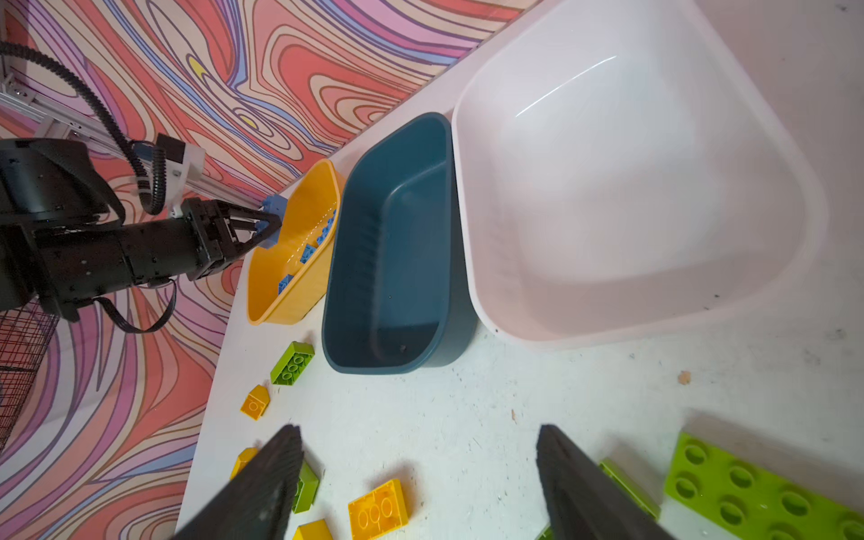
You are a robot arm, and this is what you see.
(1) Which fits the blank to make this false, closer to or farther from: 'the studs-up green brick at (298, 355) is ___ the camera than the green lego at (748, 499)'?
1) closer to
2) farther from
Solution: 1
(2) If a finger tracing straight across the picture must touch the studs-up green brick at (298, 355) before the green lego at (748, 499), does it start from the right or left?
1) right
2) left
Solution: 2
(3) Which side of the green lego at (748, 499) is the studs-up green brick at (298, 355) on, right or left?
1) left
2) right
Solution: 1
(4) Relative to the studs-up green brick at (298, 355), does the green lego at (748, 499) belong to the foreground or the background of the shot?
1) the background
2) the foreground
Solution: 2
